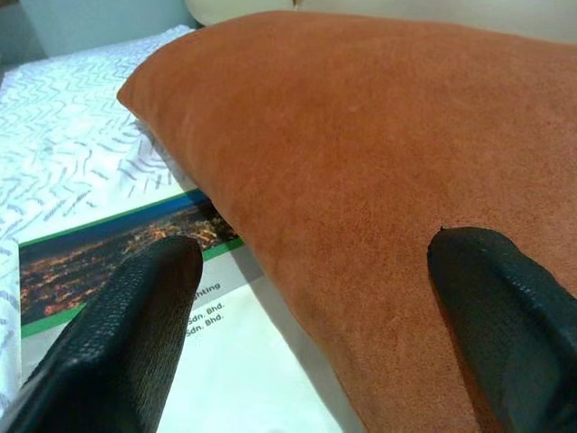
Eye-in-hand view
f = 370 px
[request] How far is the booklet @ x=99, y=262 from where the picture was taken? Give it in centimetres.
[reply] 27.2 cm
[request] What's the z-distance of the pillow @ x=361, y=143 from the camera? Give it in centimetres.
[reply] 14.9 cm
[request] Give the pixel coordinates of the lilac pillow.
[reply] I don't see any lilac pillow in this image.
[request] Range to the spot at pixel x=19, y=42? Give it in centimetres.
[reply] 84.8 cm
